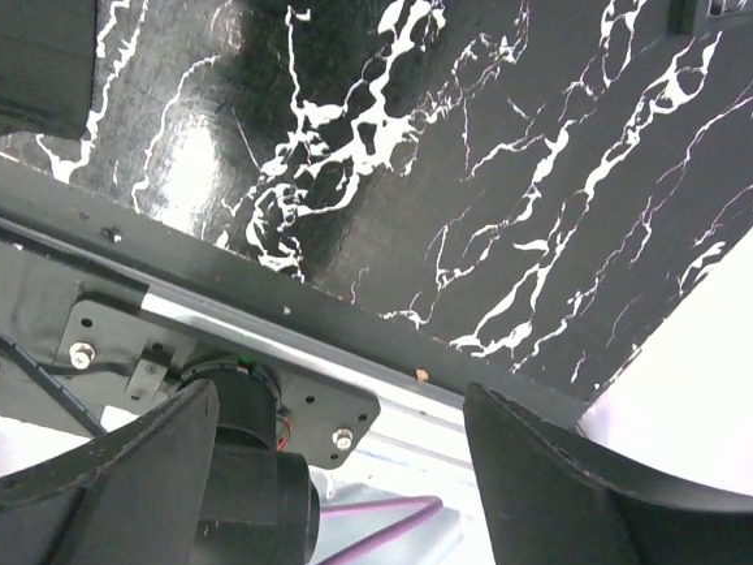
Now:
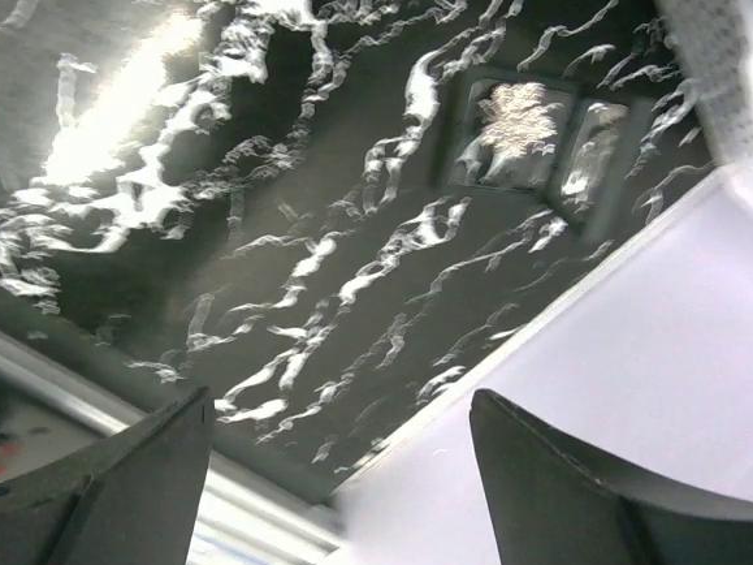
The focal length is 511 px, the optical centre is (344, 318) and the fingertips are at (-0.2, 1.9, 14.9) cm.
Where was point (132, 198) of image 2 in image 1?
[364, 142]
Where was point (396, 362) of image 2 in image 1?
[650, 253]
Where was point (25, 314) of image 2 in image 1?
[280, 289]
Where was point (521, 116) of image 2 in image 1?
out of view
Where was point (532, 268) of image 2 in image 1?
out of view
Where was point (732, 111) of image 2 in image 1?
out of view
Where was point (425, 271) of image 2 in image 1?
[675, 139]
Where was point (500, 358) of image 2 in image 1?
out of view
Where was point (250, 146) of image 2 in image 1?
[476, 48]
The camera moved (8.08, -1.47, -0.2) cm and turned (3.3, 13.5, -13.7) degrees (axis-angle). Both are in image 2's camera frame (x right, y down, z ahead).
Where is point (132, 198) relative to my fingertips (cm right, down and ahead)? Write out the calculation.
Match in image 1: (364, 142)
Lens distortion: small
With the camera's turn undone = (364, 142) rotated by (-3.3, -13.5, 13.7) degrees = (282, 168)
Disparity in x = 282 - 132 = 150 px
Pixels from centre = 282 - 344 = -62 px
Depth = (focal length * move right - pixels from centre * move ahead) / disparity = (511 * 8.08 - (-62) * (-0.2)) / 150 = (4128.88 - 12.4) / 150 = 4116.48 / 150 = 27.4 cm
Right of the camera = (x - centre x) * depth / focal length = (132 - 344) * 27.4 / 511 = -11.4 cm
Down from the camera = (y - centre y) * depth / focal length = (198 - 318) * 27.4 / 511 = -6.4 cm
Offset = (right, down, depth) - fingertips = (-11.4, -6.4, 27.4) - (-0.2, 1.9, 14.9) = (-11.2, -8.3, 12.5) cm
Between the fingers? no
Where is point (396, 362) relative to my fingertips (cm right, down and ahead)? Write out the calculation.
Match in image 1: (650, 253)
Lens distortion: small
With the camera's turn undone = (650, 253) rotated by (-3.3, -13.5, 13.7) degrees = (507, 341)
Disparity in x = 507 - 396 = 111 px
Pixels from centre = 507 - 344 = 163 px
Depth = (focal length * move right - pixels from centre * move ahead) / disparity = (511 * 8.08 - 163 * (-0.2)) / 111 = (4128.88 - (-32.6)) / 111 = 4161.48 / 111 = 37.5 cm
Right of the camera = (x - centre x) * depth / focal length = (396 - 344) * 37.5 / 511 = 3.8 cm
Down from the camera = (y - centre y) * depth / focal length = (362 - 318) * 37.5 / 511 = 3.2 cm
Offset = (right, down, depth) - fingertips = (3.8, 3.2, 37.5) - (-0.2, 1.9, 14.9) = (4.0, 1.3, 22.6) cm
Between the fingers? no
